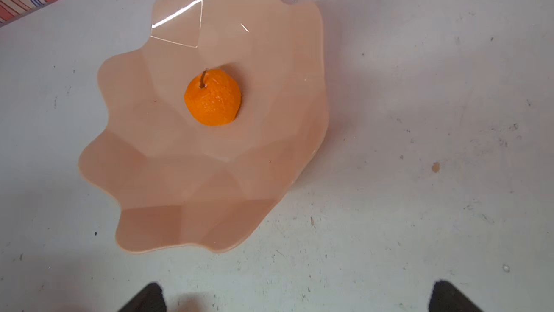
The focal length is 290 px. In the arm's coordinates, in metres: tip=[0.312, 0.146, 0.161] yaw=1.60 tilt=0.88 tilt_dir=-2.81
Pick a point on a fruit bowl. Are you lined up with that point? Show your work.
Fruit bowl: pixel (195, 181)
Spot straight below the gripper: (357, 269)
Error right in the image ≈ -0.154 m
Error up in the image ≈ 0.076 m
Image right, in the arm's axes = (cos(yaw), sin(yaw)) = (cos(1.60), sin(1.60)) = (-0.029, 1.000)
Image up, in the arm's axes = (-sin(yaw), cos(yaw)) = (-1.000, -0.029)
Move = error right · image right + error up · image up = -0.154 · (-0.029, 1.000) + 0.076 · (-1.000, -0.029) = (-0.072, -0.156) m
Goal = tip + move = (0.312, 0.146) + (-0.072, -0.156) = (0.240, -0.010) m
Distance to move = √((-0.072)² + (-0.156)²) = 0.172 m
Lined up (within 0.02 m)? 0.172 ≥ 0.02, so no
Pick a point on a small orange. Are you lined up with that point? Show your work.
Small orange: pixel (212, 92)
Spot straight below the gripper: (357, 269)
Error right in the image ≈ -0.120 m
Error up in the image ≈ 0.148 m
Image right, in the arm's axes = (cos(yaw), sin(yaw)) = (cos(1.60), sin(1.60)) = (-0.029, 1.000)
Image up, in the arm's axes = (-sin(yaw), cos(yaw)) = (-1.000, -0.029)
Move = error right · image right + error up · image up = -0.120 · (-0.029, 1.000) + 0.148 · (-1.000, -0.029) = (-0.145, -0.124) m
Goal = tip + move = (0.312, 0.146) + (-0.145, -0.124) = (0.167, 0.022) m
Distance to move = √((-0.145)² + (-0.124)²) = 0.191 m
Lined up (within 0.02 m)? 0.191 ≥ 0.02, so no
